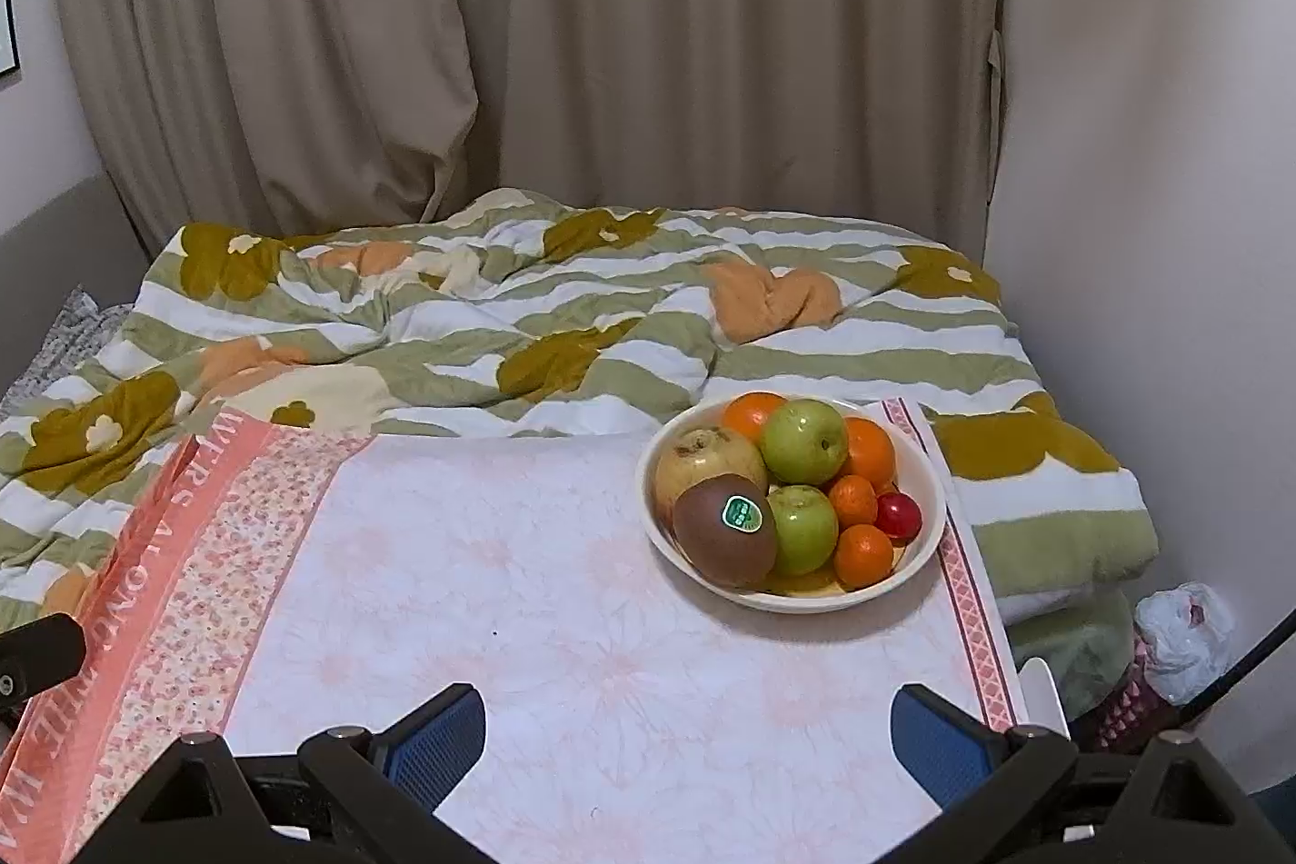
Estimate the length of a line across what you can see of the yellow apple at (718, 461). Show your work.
Physical span ≈ 6.9 cm
Edge pixels: (652, 493), (754, 444)
Apparent span = sqrt((754 - 652)^2 + (493 - 444)^2) = 113 px
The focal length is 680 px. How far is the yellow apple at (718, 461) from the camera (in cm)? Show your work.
Distance from the camera = focal length * physical span / apparent span = 680 * 6.9 / 113 = 41.5 cm
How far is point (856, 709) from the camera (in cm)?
35.3
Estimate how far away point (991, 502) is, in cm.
61.2
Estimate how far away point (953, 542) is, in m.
0.426
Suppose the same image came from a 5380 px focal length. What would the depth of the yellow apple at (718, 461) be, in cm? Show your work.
Distance from the camera = focal length * physical span / apparent span = 5380 * 6.9 / 113 = 328.5 cm
